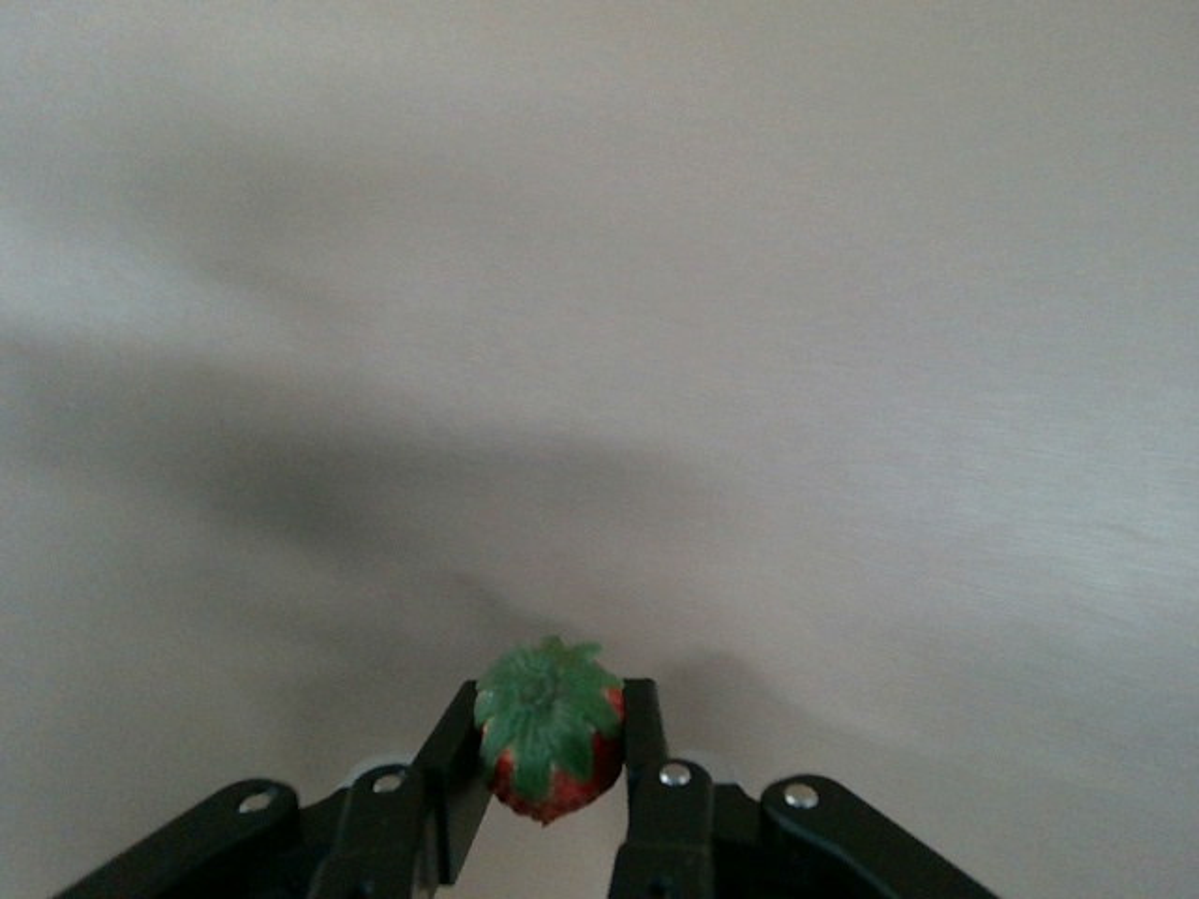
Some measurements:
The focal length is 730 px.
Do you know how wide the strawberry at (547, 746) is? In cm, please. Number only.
2.6
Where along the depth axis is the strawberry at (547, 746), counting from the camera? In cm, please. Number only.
11.6
